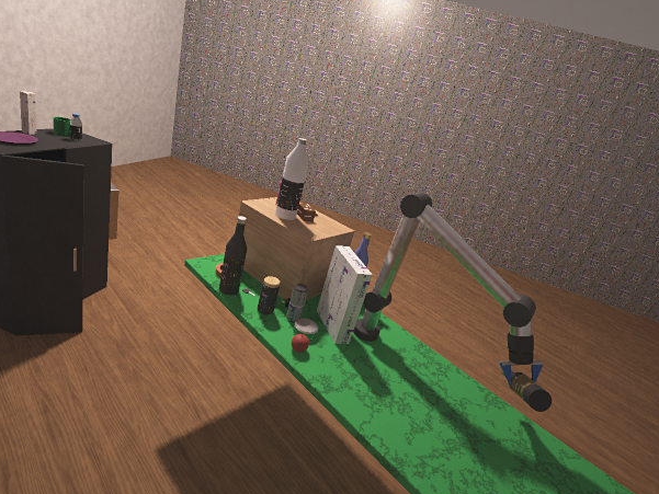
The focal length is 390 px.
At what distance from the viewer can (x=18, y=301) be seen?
6.035 feet

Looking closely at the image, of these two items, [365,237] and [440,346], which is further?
[440,346]

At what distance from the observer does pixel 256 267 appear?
63.00 inches

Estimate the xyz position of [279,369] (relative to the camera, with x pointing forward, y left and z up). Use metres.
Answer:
(2.174, 0.283, -0.687)

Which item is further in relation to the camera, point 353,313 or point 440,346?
point 440,346

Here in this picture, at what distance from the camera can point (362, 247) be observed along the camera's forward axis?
156.9 cm

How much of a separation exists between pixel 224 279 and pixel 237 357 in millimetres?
900

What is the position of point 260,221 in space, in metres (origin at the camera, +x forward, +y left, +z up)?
(1.537, 0.275, 0.099)

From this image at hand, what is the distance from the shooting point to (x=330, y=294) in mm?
1413

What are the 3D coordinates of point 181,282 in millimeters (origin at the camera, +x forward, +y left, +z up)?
(2691, 1028, -244)

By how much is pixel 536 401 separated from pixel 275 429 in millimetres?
1201

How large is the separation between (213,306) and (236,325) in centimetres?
24.0

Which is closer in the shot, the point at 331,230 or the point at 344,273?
the point at 344,273

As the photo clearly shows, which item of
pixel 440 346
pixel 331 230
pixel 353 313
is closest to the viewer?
pixel 353 313

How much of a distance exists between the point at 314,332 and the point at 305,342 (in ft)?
0.289

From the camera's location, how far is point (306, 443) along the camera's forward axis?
5.891 feet

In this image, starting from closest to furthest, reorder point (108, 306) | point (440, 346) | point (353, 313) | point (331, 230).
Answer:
point (353, 313), point (331, 230), point (108, 306), point (440, 346)

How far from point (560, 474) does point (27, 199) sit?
218.9cm

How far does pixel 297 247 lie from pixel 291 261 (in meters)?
0.069

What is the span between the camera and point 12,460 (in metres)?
1.410

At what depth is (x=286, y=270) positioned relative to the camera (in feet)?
4.895

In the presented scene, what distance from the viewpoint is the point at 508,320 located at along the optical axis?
1.137 meters

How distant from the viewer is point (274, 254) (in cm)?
151.9
